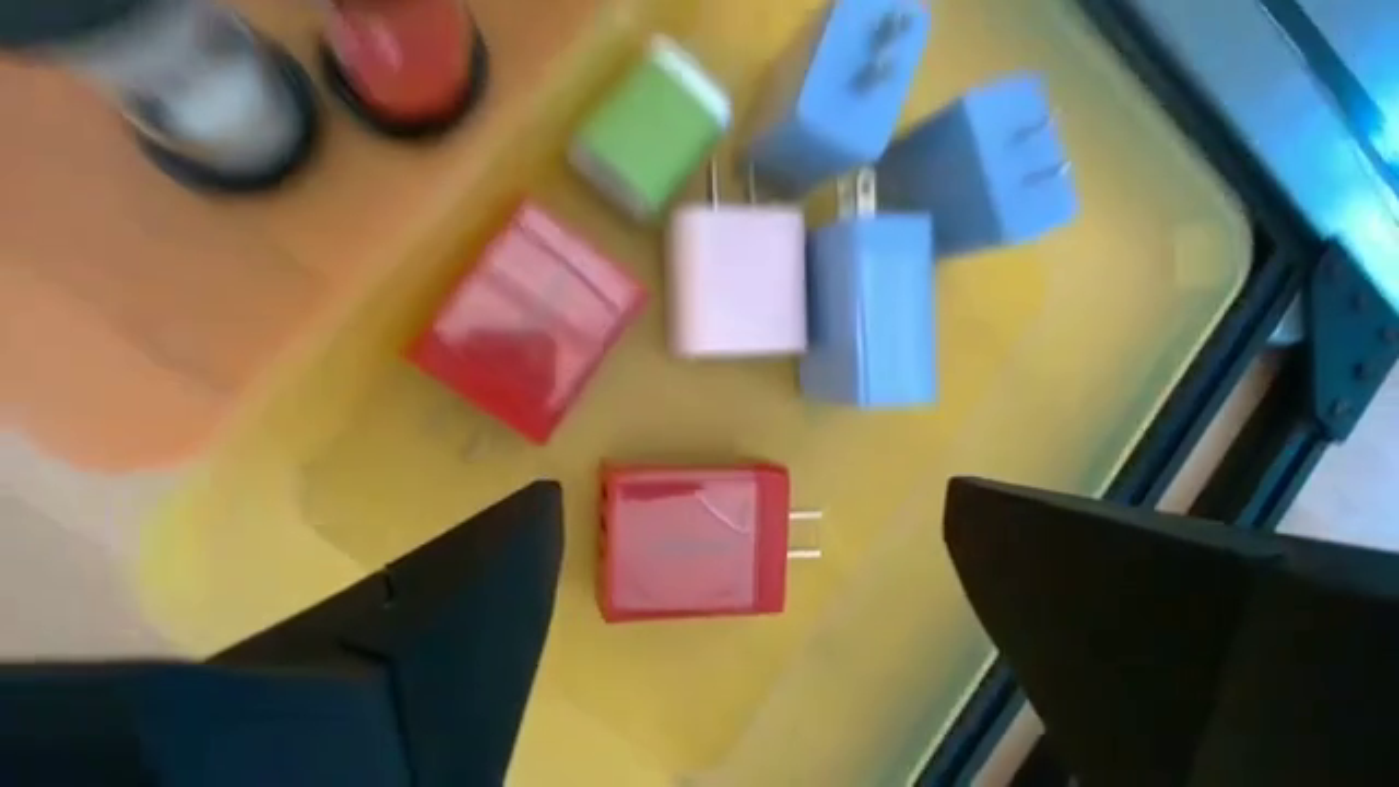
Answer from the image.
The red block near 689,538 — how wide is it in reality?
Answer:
5.6 cm
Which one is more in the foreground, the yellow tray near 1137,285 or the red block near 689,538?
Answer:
the red block
